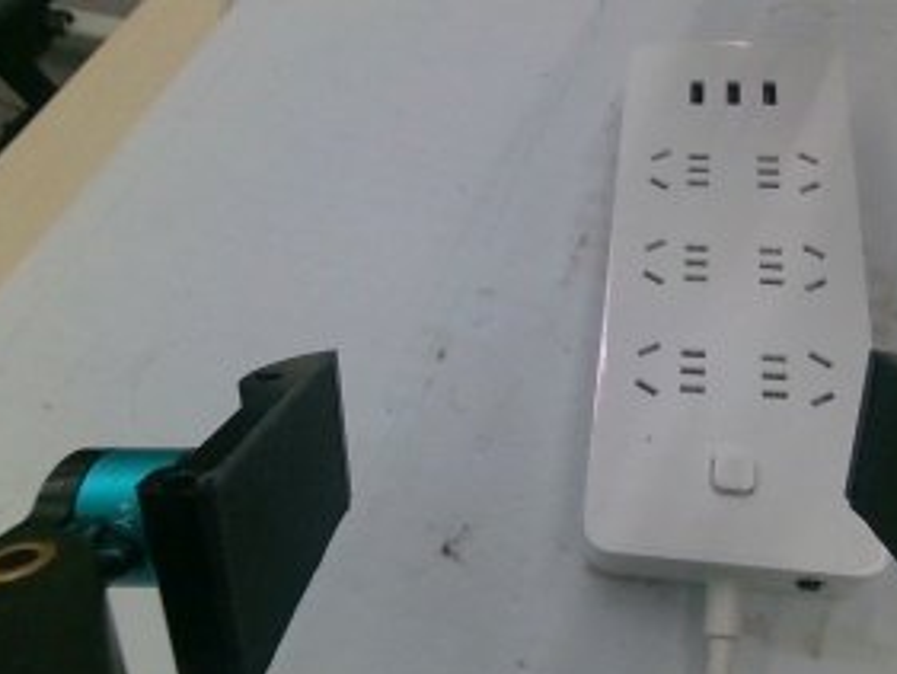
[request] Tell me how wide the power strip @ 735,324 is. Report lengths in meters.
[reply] Approximately 0.085 meters
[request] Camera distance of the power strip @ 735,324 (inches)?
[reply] Approximately 9.0 inches
